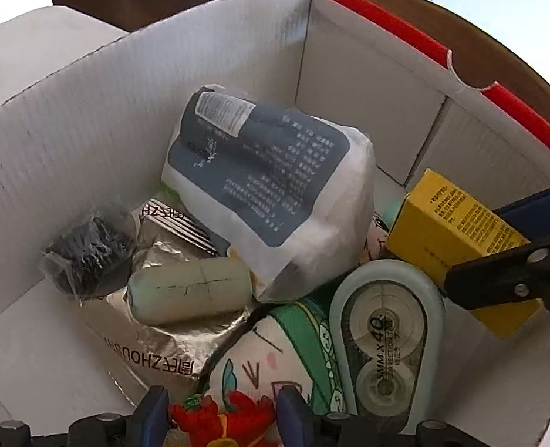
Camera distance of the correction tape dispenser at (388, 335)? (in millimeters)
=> around 158 millimeters
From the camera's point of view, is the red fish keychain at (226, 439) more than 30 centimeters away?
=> no
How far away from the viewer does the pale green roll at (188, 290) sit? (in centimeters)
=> around 15.5 centimeters
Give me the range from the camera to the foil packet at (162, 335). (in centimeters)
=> around 15.5 centimeters
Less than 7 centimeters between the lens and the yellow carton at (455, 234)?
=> no
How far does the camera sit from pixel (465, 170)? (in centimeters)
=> around 23.5 centimeters
